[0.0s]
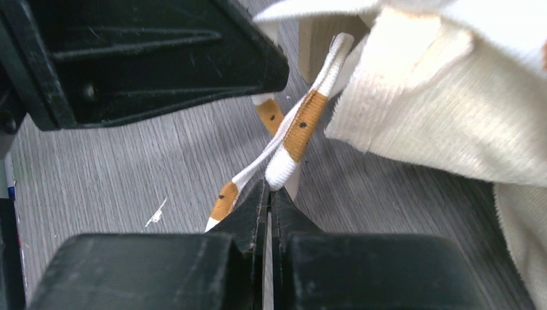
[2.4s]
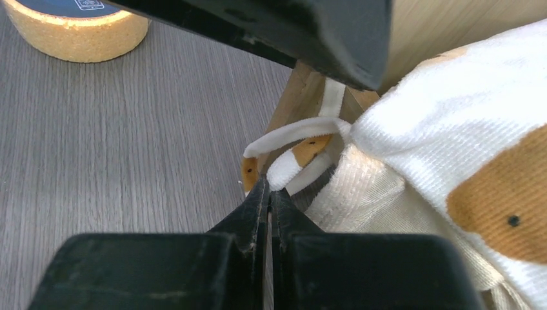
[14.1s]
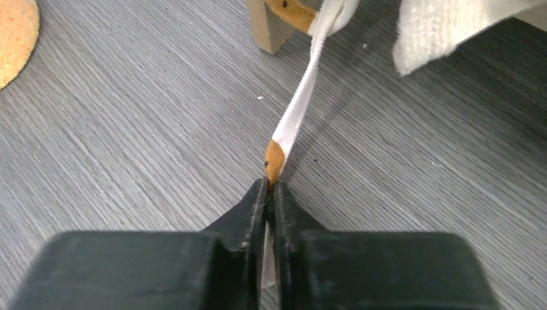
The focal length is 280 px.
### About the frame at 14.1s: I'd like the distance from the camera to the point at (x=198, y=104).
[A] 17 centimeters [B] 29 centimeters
A

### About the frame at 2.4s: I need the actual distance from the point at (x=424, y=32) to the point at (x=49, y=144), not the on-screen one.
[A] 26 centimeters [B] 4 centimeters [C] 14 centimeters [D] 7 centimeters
A

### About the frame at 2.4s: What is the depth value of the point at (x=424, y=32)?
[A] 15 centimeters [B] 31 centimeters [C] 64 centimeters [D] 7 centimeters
A

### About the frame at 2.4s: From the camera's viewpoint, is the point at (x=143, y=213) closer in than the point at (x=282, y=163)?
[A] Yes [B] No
B

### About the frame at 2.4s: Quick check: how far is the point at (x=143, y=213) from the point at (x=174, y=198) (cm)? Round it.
2 centimeters

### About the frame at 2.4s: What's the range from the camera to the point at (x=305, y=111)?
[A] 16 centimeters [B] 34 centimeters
A

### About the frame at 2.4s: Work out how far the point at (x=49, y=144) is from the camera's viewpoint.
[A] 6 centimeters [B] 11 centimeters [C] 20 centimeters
C

